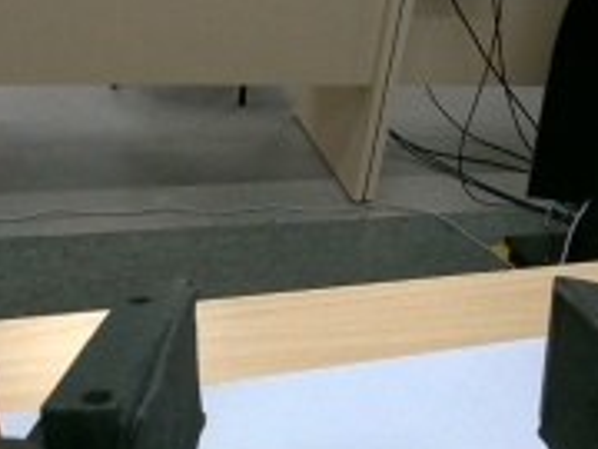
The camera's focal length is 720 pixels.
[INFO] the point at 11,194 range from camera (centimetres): 178
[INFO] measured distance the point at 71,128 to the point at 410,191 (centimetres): 99
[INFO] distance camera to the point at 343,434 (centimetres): 37
